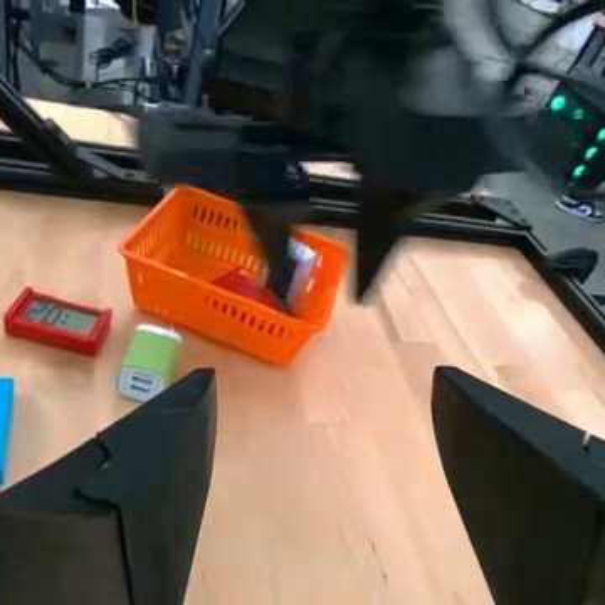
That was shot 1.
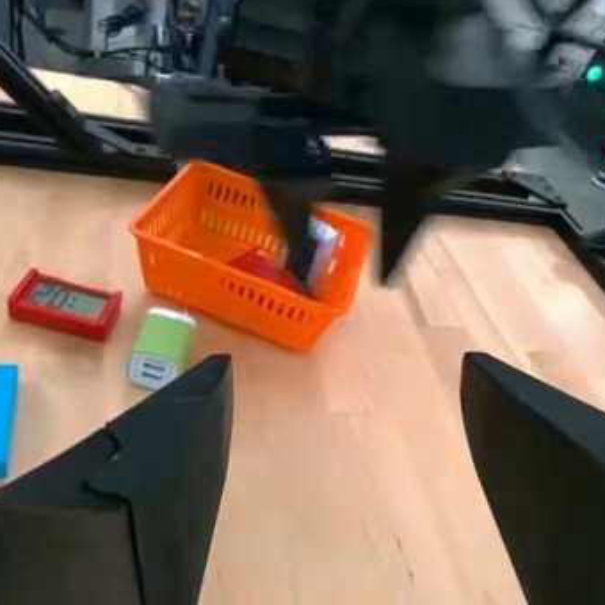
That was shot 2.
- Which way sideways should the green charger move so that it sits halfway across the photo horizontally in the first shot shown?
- Right.
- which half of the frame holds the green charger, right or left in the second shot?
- Left.
